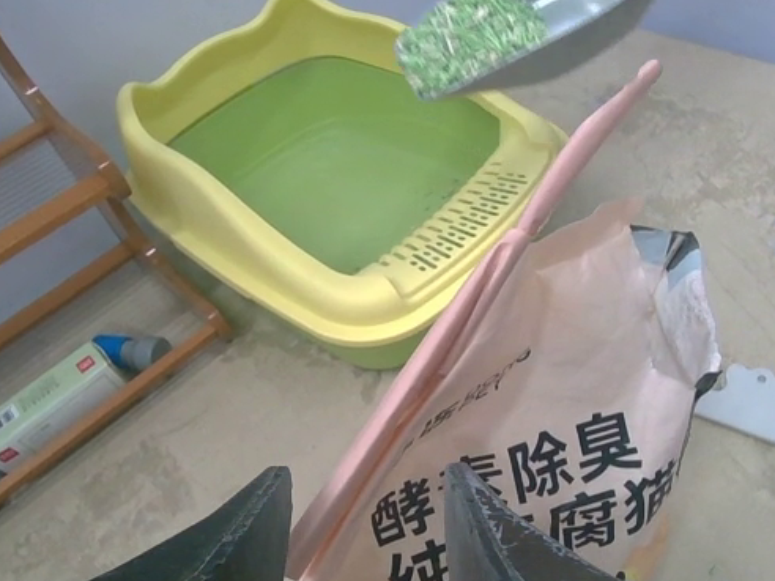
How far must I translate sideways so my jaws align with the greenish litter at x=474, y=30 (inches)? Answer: 1.8 inches to the right
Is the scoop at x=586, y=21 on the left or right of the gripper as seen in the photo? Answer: Right
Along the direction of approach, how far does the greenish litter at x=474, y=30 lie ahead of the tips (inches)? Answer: 9.6 inches
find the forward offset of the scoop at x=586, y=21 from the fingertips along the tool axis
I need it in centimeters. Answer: 23.0 centimeters
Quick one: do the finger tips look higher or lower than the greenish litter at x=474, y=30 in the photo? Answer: Lower
